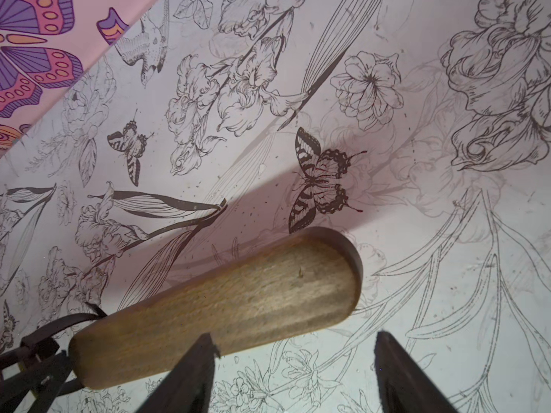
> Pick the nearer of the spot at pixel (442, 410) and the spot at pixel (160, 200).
spot at pixel (442, 410)
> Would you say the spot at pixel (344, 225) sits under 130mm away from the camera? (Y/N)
N
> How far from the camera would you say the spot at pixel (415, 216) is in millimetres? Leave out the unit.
182
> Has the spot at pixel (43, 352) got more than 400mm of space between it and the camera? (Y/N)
N
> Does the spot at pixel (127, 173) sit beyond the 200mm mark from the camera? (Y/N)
Y
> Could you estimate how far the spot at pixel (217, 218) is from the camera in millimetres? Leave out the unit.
273
